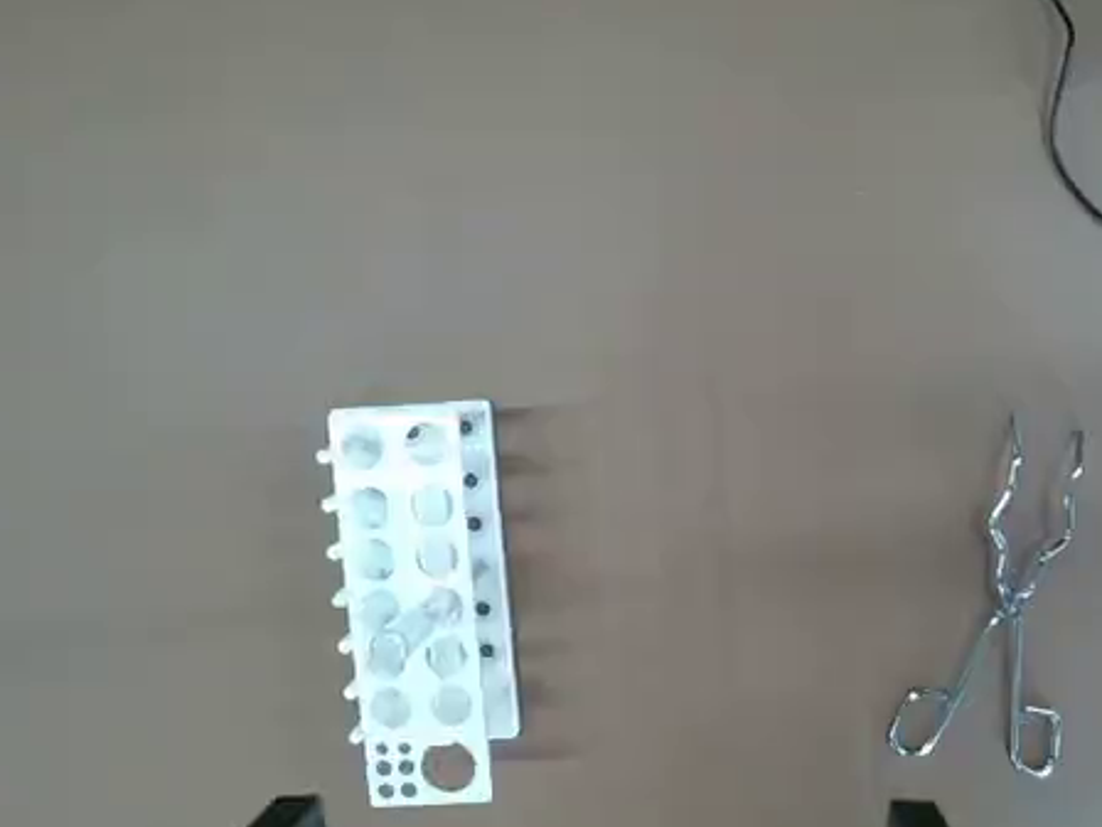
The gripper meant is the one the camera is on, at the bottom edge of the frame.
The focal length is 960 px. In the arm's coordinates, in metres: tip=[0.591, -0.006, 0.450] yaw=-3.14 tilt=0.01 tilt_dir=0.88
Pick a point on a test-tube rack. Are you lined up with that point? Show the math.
Test-tube rack: pixel (424, 599)
Spot straight below the gripper: (666, 487)
Error right in the image ≈ -0.130 m
Error up in the image ≈ -0.050 m
Image right, in the arm's axes = (cos(yaw), sin(yaw)) = (cos(-3.14), sin(-3.14)) = (-1.000, -0.002)
Image up, in the arm's axes = (-sin(yaw), cos(yaw)) = (0.002, -1.000)
Move = error right × image right + error up × image up = -0.130 × (-1.000, -0.002) + (-0.050) × (0.002, -1.000) = (0.130, 0.050) m
New position = tip + move = (0.591, -0.006) + (0.130, 0.050) = (0.721, 0.044) m
Length of the move = √(0.130² + 0.050²) = 0.139 m
Lined up (within 0.02 m)? 0.139 ≥ 0.02, so no
